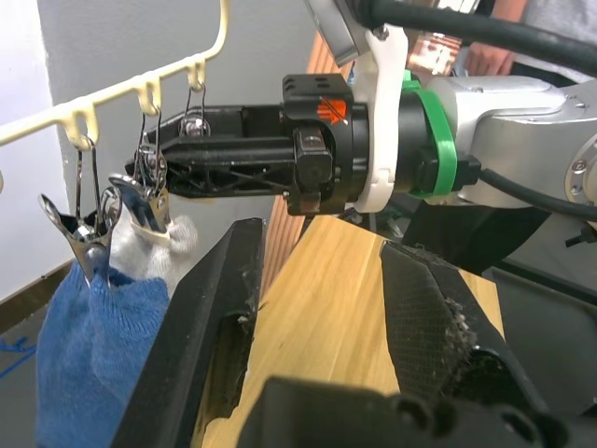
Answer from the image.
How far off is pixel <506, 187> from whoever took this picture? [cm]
Its depth is about 15.5 centimeters.
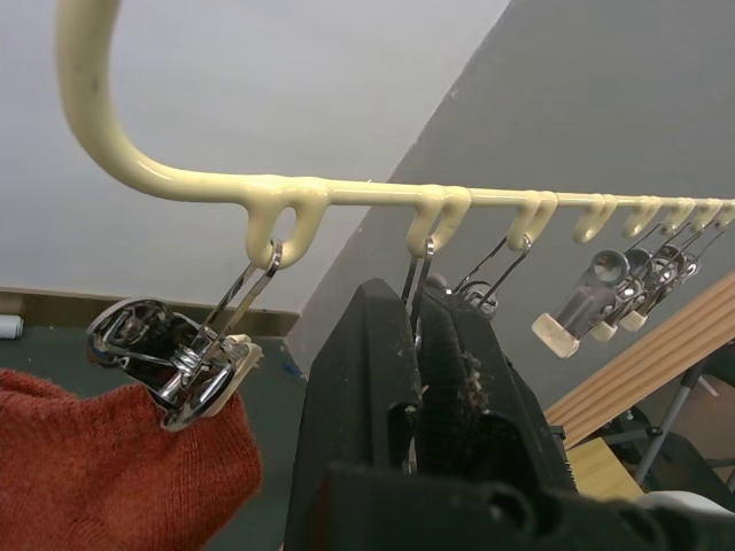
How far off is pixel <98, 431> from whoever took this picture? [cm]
Its depth is about 12.2 centimeters.
